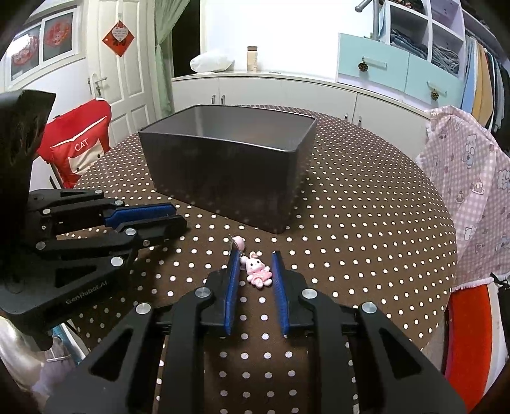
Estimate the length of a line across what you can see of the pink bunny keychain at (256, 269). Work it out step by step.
Actual span ≈ 1.3 cm
Opposite edges: (247, 274), (267, 265)
Span in the image = √((267 - 247)² + (274 - 265)²) = 22 px
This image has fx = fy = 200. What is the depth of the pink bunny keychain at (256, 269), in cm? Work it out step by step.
Depth = focal length · actual span / span in the image = 200 · 1.3 / 22 = 11.8 cm
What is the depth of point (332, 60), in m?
0.949
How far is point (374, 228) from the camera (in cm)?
14.9
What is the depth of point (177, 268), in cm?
12.3
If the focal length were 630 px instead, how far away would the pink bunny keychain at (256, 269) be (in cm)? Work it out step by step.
Depth = focal length · actual span / span in the image = 630 · 1.3 / 22 = 37.2 cm
